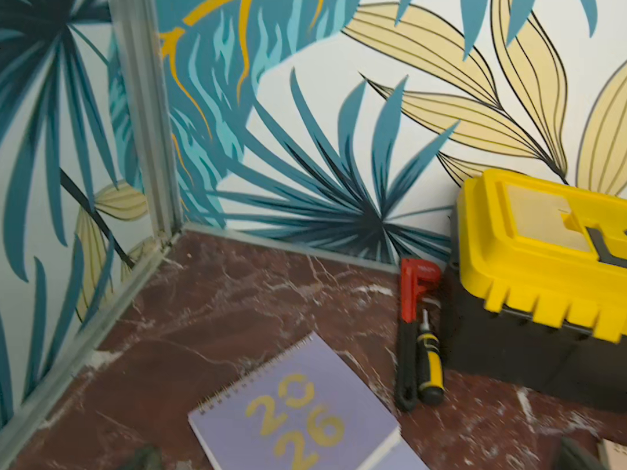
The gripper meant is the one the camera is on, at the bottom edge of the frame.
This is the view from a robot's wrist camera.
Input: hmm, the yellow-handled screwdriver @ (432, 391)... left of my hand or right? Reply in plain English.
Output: In this image, the yellow-handled screwdriver sits on the gripper's right.
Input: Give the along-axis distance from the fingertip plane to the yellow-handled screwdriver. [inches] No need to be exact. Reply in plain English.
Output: Projected onto the approach axis, the distance from the fingertips to the yellow-handled screwdriver comes to 9 in.
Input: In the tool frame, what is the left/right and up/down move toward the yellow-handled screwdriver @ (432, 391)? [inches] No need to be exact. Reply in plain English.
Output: To center the yellow-handled screwdriver @ (432, 391) on the tool axis, the gripper moves 3 in right and 9 in down.
